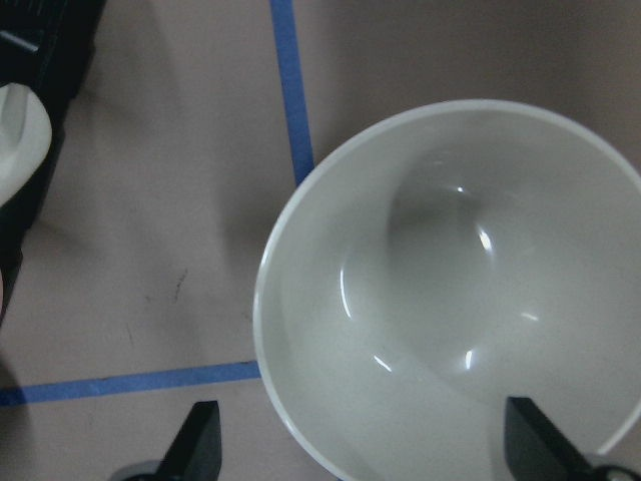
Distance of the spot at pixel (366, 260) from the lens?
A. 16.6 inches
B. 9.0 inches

B. 9.0 inches

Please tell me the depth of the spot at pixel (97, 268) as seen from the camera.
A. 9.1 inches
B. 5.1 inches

A. 9.1 inches

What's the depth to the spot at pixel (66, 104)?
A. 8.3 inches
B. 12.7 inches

A. 8.3 inches

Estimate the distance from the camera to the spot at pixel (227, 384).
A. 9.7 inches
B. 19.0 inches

A. 9.7 inches

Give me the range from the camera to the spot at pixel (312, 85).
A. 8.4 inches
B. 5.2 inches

A. 8.4 inches

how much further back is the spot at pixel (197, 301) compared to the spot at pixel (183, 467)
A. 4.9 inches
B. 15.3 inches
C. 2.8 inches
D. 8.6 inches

A. 4.9 inches

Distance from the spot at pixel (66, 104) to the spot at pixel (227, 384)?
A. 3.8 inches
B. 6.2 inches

B. 6.2 inches

